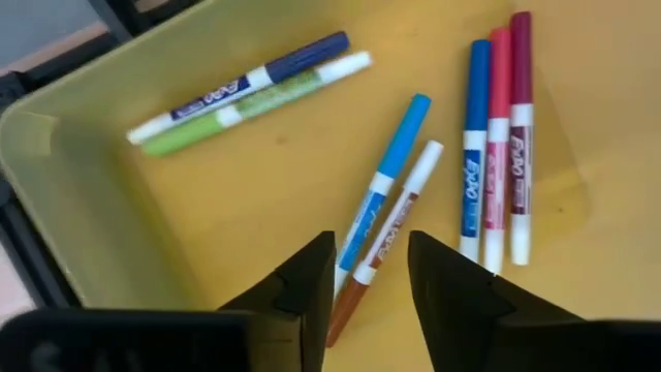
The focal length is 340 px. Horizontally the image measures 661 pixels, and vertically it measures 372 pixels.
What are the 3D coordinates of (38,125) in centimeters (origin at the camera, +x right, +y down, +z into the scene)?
(-13.2, -2.8, 14.8)

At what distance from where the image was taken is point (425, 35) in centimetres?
18.6

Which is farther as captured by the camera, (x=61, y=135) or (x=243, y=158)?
(x=243, y=158)

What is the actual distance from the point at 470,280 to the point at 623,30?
0.680 ft

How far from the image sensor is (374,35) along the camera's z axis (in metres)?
0.186

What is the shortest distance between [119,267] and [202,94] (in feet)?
0.337

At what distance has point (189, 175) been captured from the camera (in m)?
0.196

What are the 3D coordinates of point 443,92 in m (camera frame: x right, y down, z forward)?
(0.062, -0.055, 0.189)

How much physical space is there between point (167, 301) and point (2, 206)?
0.323ft

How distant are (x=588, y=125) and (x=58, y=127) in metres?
0.278

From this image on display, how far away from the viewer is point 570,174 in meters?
0.194

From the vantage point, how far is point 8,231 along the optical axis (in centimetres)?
17.6

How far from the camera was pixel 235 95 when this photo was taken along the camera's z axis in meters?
0.183

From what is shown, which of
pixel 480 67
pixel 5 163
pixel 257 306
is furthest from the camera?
pixel 480 67

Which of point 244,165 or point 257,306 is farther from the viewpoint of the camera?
point 244,165

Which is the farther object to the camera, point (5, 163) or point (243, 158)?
point (243, 158)

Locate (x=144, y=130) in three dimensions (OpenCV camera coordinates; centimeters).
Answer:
(-10.5, -3.3, 18.5)

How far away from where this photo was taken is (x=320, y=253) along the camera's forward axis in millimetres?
87

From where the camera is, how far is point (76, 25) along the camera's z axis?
19.8cm

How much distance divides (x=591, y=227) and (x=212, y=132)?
229mm

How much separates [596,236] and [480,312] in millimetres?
191

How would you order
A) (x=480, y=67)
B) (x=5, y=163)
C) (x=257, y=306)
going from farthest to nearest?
(x=480, y=67)
(x=5, y=163)
(x=257, y=306)

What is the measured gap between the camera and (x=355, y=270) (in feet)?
0.645
